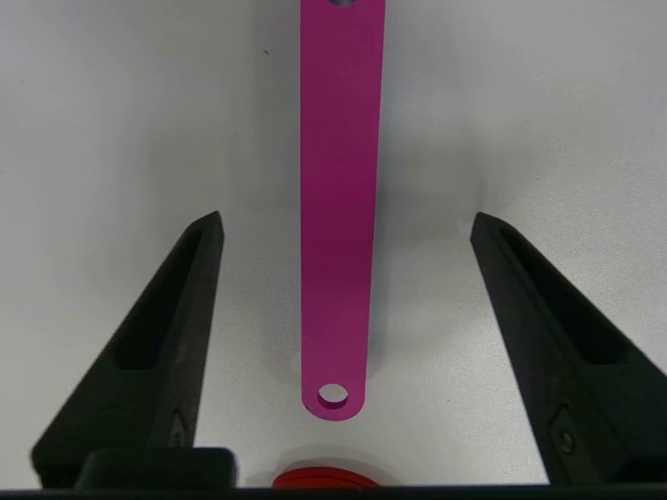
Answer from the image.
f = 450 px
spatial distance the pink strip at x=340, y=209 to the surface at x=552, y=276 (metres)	0.05
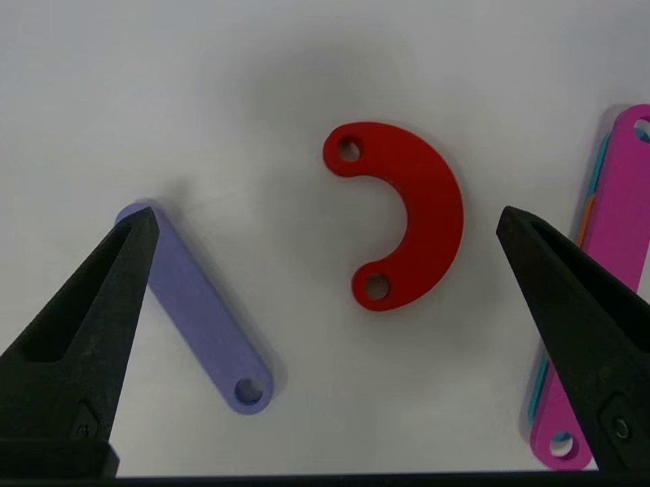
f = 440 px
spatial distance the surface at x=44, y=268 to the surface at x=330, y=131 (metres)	0.12
